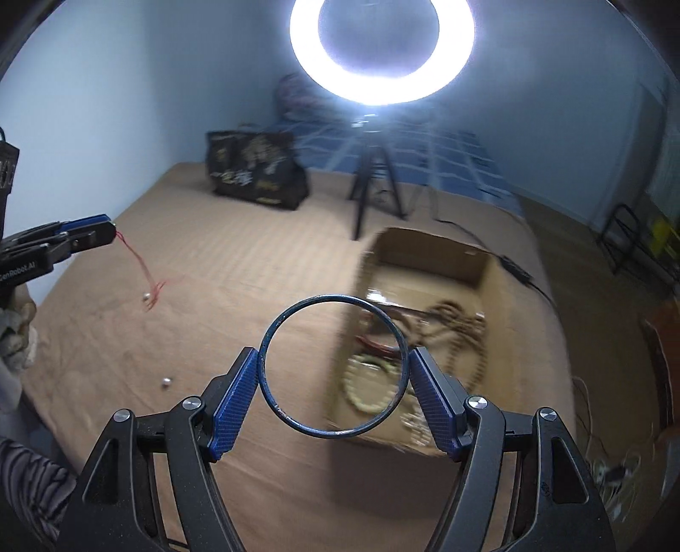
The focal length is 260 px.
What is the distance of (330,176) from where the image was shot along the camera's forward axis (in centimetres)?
58.3

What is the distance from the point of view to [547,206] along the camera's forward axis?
133.2 cm

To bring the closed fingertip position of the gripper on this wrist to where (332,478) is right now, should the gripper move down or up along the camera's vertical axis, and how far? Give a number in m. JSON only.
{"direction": "down", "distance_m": 0.144}

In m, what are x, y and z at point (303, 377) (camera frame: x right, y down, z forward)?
(-0.032, 0.100, 0.262)

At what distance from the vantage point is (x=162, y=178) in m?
0.600

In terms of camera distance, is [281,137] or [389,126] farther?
[389,126]

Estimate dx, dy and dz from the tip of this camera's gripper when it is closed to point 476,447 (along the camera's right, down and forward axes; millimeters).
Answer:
(37, 8, -77)

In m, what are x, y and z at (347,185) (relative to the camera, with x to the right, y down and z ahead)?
(0.028, -0.216, 0.554)

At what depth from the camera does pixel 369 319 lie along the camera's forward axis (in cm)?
29.9

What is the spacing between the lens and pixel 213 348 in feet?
0.917

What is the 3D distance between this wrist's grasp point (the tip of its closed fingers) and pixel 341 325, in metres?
0.178

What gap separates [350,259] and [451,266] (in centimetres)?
15.0

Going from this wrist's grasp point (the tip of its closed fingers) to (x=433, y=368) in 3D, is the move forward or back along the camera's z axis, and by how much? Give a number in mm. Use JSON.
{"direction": "back", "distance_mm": 36}

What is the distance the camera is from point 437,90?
0.835 feet

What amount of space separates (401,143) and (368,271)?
0.756m

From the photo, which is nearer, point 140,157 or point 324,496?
point 324,496

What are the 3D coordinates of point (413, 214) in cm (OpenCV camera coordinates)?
(15.5, -13.2, 48.3)

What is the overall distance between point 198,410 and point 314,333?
0.764 feet

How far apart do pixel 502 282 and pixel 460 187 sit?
446 mm

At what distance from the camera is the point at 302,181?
0.468 metres

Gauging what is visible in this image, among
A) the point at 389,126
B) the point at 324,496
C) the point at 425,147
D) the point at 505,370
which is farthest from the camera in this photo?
the point at 389,126

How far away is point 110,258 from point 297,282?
1.333 feet

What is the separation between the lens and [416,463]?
0.198 metres

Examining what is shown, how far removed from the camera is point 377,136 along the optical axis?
1.166 ft

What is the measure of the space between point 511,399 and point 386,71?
419mm

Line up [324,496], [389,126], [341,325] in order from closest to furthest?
[324,496] → [341,325] → [389,126]

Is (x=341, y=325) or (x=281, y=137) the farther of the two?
(x=281, y=137)
